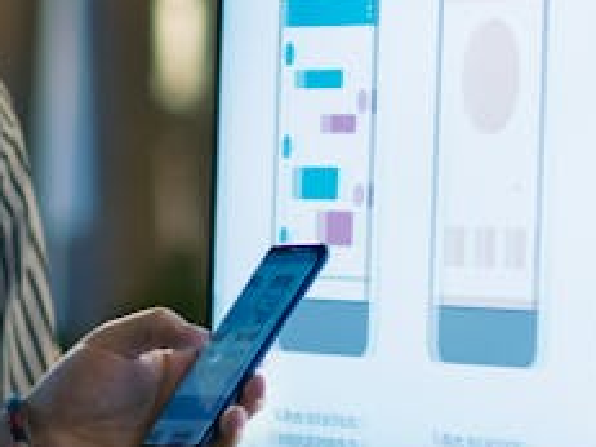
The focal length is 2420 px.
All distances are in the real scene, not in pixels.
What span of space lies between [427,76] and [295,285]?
198 mm

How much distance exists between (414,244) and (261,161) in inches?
5.2

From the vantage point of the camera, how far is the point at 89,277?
5.47 metres

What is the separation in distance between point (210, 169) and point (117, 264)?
3739 millimetres

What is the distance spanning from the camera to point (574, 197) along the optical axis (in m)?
1.54

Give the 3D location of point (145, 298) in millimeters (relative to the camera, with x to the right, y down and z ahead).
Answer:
(-168, 83, 2683)

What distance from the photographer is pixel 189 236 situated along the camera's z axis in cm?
528

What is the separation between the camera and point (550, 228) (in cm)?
155

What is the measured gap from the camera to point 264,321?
4.80ft

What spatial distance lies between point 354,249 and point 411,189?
58 mm

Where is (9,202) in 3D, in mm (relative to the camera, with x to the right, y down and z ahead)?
(-236, -17, 1977)

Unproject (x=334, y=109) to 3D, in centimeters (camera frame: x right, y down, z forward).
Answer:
(2, -8, 163)

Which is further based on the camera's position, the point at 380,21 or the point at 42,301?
the point at 42,301

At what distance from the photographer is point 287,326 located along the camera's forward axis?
1.64m

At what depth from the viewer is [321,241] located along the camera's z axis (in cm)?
163

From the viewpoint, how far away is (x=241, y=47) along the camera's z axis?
1.68 metres

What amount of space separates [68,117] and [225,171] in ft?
12.6

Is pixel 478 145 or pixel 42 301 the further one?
pixel 42 301

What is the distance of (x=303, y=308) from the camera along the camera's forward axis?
5.38ft

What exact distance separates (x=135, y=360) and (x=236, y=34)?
256 mm
